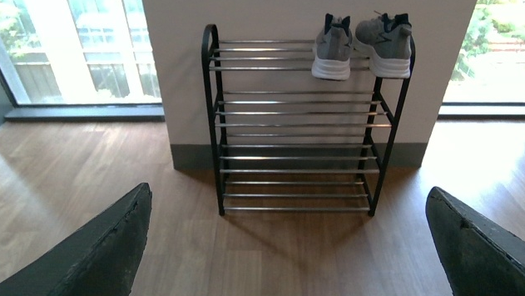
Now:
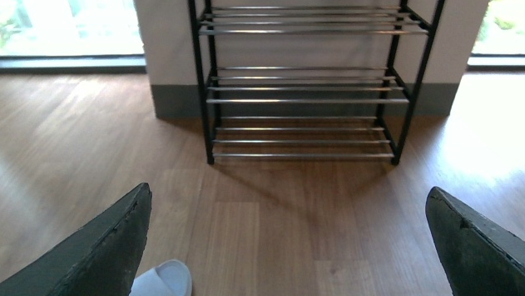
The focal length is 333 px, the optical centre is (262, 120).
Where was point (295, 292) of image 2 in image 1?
out of view
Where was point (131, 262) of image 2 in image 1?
on the gripper
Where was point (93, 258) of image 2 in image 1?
on the gripper
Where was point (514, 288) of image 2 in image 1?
on the gripper
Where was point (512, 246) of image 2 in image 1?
on the gripper
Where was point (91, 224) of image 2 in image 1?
on the gripper
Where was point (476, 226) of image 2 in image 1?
on the gripper
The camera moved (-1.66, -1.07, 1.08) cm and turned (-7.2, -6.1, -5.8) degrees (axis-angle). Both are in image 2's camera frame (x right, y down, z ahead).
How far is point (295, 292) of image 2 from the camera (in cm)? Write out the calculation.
Same point in image 1: out of view, so can't triangulate
Depth by eye ≈ 57.2 cm
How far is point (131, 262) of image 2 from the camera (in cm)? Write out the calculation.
Same point in image 1: it moves with the camera, so can't triangulate
Depth by eye ≈ 8.6 cm
